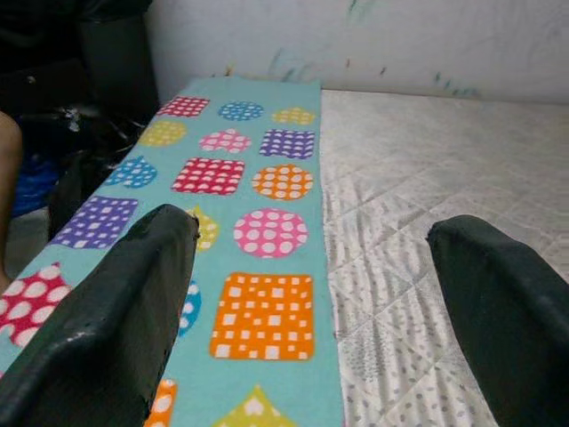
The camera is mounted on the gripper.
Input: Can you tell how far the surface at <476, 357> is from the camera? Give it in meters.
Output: Maybe 0.082m.
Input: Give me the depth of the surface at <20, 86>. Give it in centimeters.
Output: 93.2cm.
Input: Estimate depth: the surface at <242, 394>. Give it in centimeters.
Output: It's about 41.0cm away.
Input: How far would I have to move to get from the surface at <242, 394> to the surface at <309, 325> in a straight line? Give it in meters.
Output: Around 0.122m.
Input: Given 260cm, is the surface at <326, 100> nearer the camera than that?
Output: yes
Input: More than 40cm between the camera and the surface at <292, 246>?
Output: yes
